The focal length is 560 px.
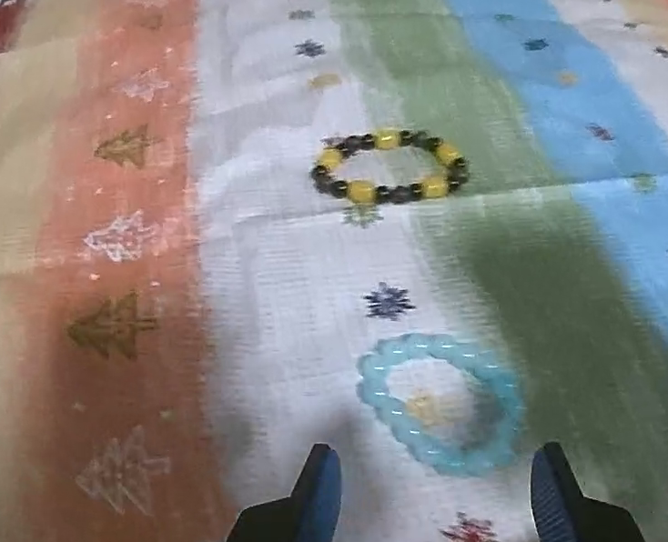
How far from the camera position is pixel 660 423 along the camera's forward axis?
0.228m

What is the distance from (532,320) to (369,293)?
82mm

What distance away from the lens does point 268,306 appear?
264 millimetres

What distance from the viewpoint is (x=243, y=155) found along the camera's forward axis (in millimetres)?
327

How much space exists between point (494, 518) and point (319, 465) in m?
0.128

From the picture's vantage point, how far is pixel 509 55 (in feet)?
1.362

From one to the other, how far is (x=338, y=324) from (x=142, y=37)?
309 millimetres

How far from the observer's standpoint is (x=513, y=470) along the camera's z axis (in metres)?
0.217

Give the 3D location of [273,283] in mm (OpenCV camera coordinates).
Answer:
(-30, 6, 273)

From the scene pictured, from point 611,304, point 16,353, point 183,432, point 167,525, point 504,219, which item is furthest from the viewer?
point 504,219

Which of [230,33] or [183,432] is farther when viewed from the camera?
[230,33]

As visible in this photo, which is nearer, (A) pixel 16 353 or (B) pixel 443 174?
(A) pixel 16 353

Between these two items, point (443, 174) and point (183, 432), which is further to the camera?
point (443, 174)

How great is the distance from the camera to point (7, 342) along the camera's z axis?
24.5cm

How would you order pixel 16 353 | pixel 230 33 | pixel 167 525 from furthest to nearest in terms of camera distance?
pixel 230 33 > pixel 16 353 > pixel 167 525

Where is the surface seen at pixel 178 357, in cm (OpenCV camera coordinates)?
(-7.1, 3.8, 24.5)

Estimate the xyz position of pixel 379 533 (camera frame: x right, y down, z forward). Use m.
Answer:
(0.015, 0.101, 0.199)

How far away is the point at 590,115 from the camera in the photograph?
374 mm

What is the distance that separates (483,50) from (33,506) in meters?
0.430

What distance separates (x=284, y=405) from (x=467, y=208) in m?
0.153

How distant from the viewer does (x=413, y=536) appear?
0.652ft

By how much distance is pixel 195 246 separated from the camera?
0.934 feet

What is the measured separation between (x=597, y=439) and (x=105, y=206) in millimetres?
285
